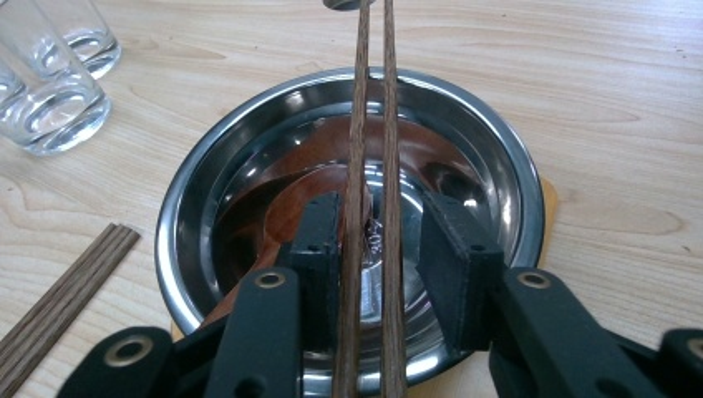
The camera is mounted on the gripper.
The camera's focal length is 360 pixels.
[request] What depth would a depth sensor at the camera report for the spot at pixel (476, 262)?
[reply] about 71 mm
[request] Depth estimate for the steel bowl near (506, 150), please.
[reply] about 129 mm
[request] The spot at pixel (544, 138) or the spot at pixel (610, 272), which one's closer?
[reply] the spot at pixel (610, 272)
[request] What's the z-distance of the brown spoon near (287, 209) from the camera?
[reply] about 159 mm
[request] Distance of the spot at pixel (320, 236) from camera < 200 mm? (Y/N)
[reply] Y
[request] Between the steel bowl near (506, 150) and the brown spoon near (287, 209), how far is it?
[reply] about 92 mm
[request] From the camera's point of view, which is nearer: the spot at pixel (201, 360) or the spot at pixel (556, 27)?
[reply] the spot at pixel (201, 360)
[request] depth from camera for the spot at pixel (52, 269)
[reply] about 188 mm
